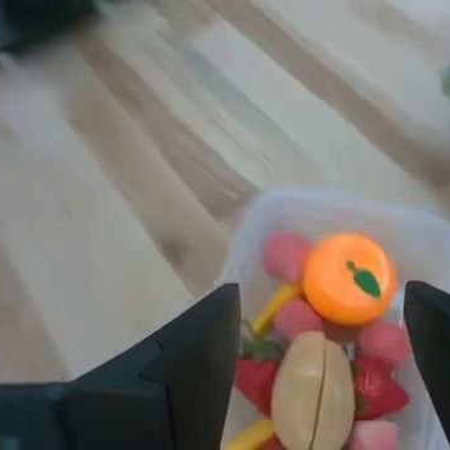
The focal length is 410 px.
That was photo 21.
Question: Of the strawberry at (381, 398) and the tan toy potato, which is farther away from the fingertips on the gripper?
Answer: the strawberry

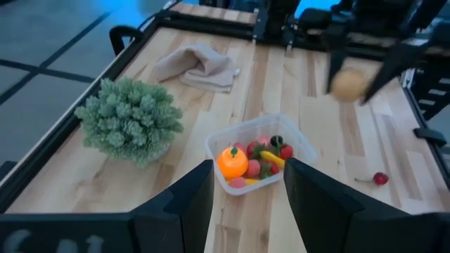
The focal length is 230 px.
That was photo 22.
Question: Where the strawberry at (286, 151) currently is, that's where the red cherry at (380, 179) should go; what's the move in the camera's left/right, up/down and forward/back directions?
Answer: left: 16.6 cm, up: 4.9 cm, forward: 1.4 cm

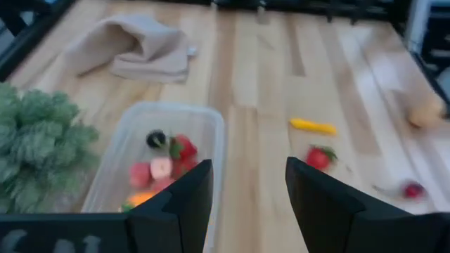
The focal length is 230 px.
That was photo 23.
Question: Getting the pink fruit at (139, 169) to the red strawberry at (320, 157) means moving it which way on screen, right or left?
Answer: right

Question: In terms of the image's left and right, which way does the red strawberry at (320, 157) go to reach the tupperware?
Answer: left

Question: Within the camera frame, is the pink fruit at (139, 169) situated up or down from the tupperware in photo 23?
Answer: down

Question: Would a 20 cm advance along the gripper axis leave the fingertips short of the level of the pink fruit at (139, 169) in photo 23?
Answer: no

